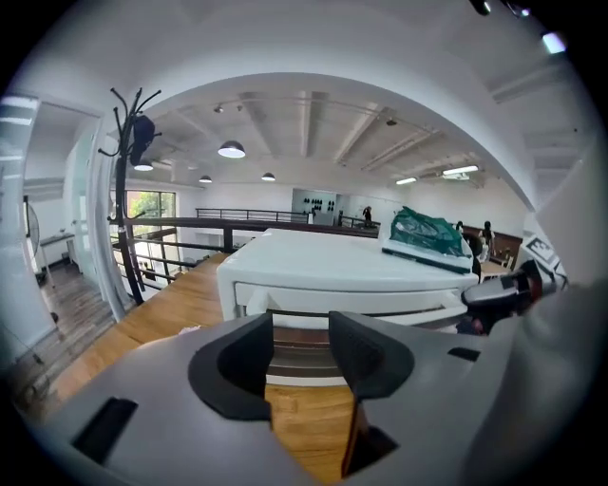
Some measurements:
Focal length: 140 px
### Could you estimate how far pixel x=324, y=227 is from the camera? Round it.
Around 1.0 m

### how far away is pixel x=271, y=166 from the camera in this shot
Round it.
Around 6.0 m

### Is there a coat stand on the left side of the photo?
Yes, a dark coat stand with several hooks is on the left.

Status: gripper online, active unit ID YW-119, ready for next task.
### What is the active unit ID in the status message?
The active unit ID is YW-119.

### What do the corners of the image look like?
The corners are dark because of the round, fisheye-style view.

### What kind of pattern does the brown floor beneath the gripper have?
wood grain

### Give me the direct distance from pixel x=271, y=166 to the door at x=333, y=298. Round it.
Around 7.0 m

